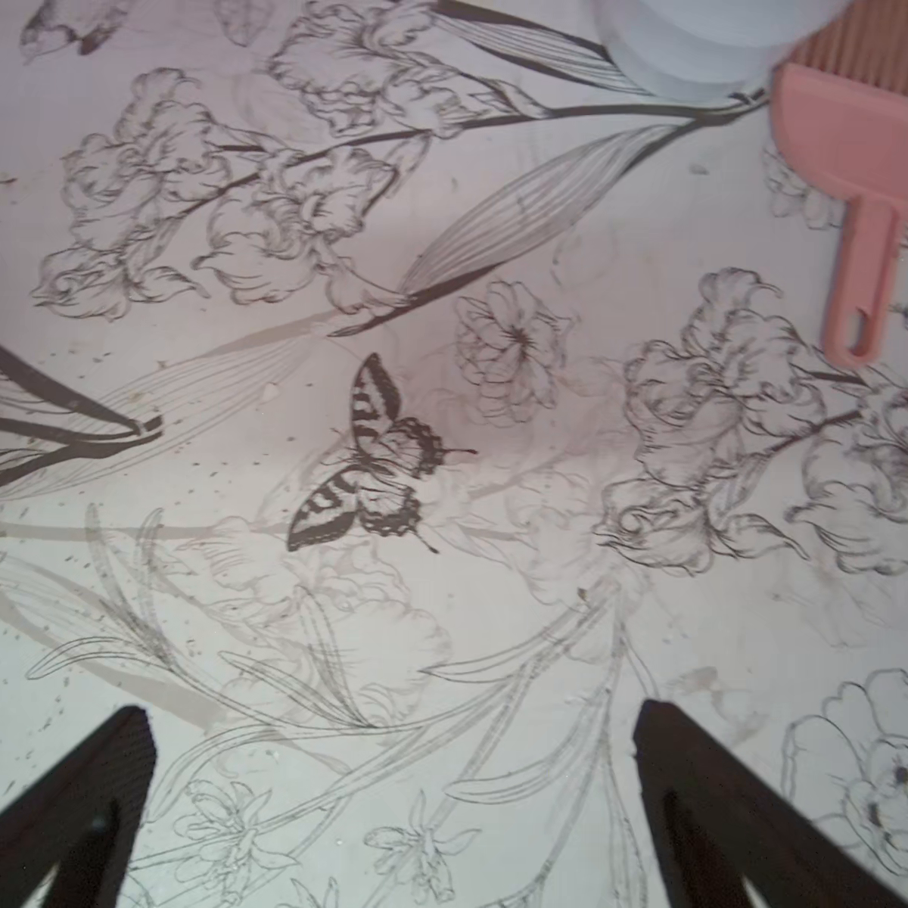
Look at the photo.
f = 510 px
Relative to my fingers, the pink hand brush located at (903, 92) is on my right.
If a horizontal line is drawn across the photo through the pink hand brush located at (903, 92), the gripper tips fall below it.
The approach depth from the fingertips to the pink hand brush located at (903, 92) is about 0.237 meters.
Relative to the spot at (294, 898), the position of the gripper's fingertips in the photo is higher.
